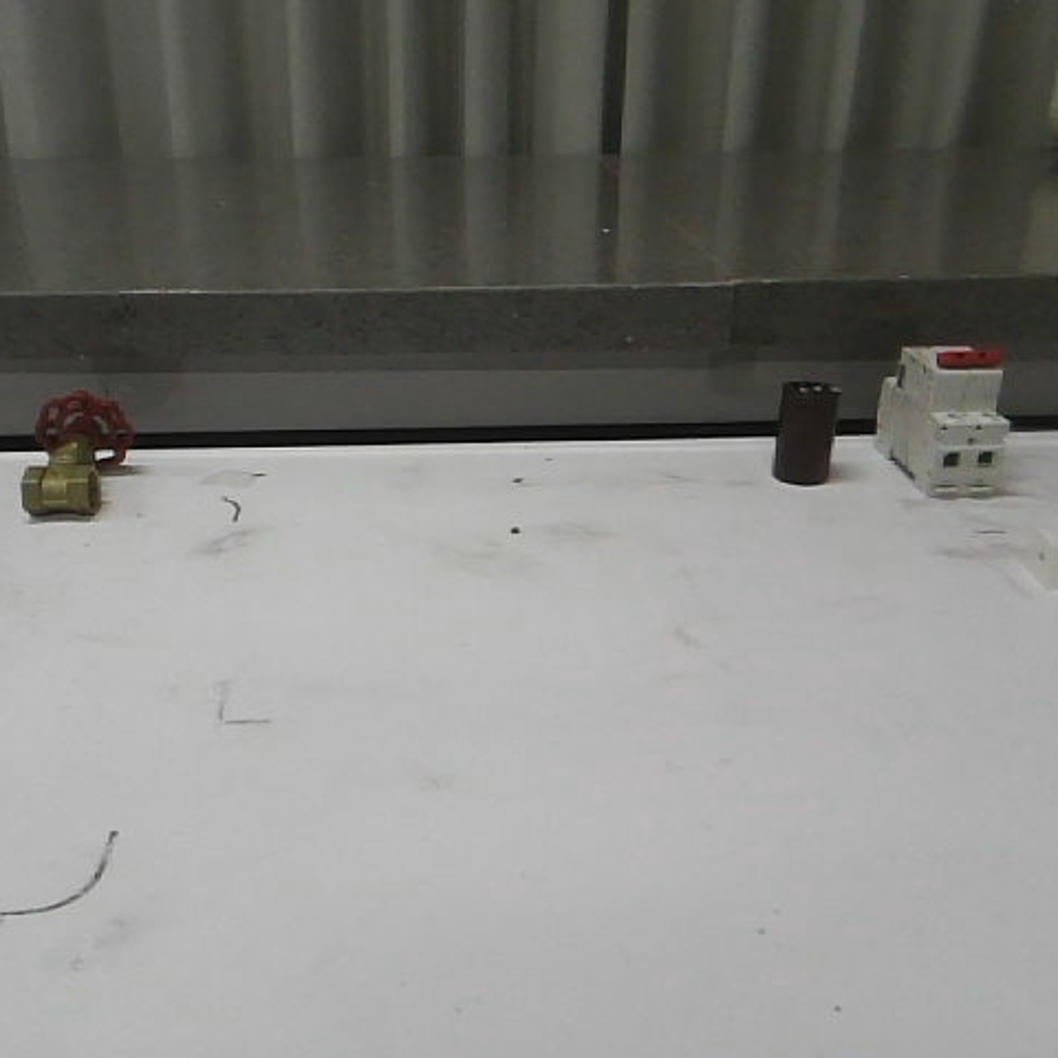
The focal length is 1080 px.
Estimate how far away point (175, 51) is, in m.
1.18
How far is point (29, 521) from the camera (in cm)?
56.1
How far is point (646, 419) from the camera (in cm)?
66.2
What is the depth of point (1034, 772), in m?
0.37
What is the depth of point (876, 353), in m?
0.64
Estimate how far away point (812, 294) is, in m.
0.62
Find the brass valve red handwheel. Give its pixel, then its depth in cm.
(87, 433), 60.0 cm
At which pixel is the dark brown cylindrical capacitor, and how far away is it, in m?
(807, 413), 0.575 m
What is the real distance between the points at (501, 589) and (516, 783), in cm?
14.0
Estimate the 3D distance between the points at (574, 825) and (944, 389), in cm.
34.8
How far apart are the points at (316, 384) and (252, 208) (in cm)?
73.6
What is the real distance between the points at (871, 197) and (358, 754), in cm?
118.4
